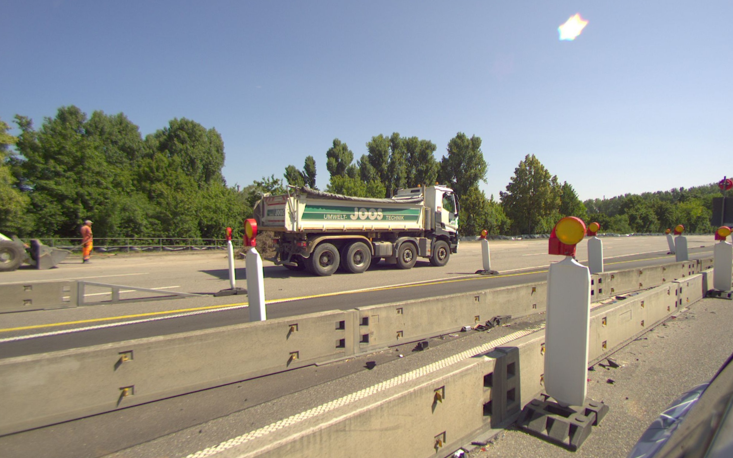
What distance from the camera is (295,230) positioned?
1178 cm

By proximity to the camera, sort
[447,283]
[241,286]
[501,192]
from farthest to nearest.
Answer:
[501,192], [447,283], [241,286]

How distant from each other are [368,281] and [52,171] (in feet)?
96.9

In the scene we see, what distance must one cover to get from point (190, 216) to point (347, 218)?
22593mm

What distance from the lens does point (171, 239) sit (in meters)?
28.6

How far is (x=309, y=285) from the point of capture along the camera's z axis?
10.4 meters

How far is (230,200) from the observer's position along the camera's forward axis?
33.3m

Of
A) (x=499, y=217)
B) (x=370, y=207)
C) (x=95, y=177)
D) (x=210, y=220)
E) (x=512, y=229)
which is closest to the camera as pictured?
(x=370, y=207)

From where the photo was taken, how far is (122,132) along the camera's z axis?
183 feet

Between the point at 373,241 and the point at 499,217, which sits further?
the point at 499,217

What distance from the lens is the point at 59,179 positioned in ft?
83.3

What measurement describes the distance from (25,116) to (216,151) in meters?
40.7

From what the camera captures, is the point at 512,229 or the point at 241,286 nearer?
the point at 241,286

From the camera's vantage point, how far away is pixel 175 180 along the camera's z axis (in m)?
33.7

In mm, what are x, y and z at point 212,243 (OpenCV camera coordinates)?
(-12917, 1148, 32156)

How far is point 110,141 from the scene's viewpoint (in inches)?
2463

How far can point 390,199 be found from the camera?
1688 centimetres

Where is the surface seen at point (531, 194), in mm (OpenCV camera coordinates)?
(23675, -4791, 55376)

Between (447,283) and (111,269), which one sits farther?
(111,269)

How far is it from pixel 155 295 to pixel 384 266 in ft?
28.4

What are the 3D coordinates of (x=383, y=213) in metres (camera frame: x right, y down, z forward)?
(0.63, -0.56, 14.04)

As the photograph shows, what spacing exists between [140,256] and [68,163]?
14020 millimetres

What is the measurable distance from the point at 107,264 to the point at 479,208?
41.8m
